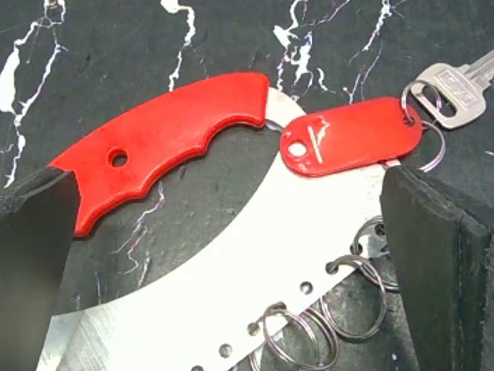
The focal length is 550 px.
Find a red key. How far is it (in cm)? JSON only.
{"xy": [363, 133], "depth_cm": 18.7}
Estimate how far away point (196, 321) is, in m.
0.167
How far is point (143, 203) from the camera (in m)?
0.185
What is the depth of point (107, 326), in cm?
16.7
